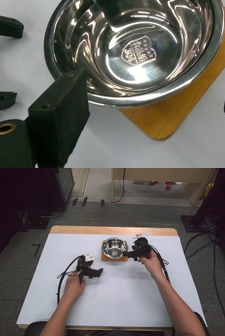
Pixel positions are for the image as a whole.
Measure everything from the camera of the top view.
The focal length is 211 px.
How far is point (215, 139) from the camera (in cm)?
15.5
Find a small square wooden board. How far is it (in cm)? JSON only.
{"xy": [177, 115], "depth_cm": 16.5}
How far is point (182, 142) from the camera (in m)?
0.16
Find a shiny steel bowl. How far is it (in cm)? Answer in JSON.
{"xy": [135, 30], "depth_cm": 20.4}
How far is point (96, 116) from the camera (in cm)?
18.2
